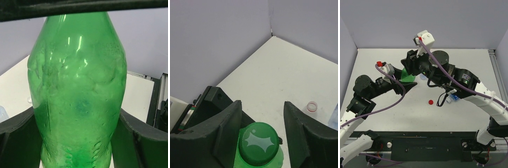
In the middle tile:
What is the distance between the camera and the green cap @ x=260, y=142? 4 inches
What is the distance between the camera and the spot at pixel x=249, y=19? 29 inches
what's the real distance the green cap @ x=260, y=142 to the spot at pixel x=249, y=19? 29 inches
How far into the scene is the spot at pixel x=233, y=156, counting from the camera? 4 inches
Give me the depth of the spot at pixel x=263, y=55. 34 inches
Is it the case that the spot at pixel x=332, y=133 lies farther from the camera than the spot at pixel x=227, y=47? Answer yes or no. no
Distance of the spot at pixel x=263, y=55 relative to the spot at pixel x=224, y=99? 27 inches
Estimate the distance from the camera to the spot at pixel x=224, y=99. 8 inches
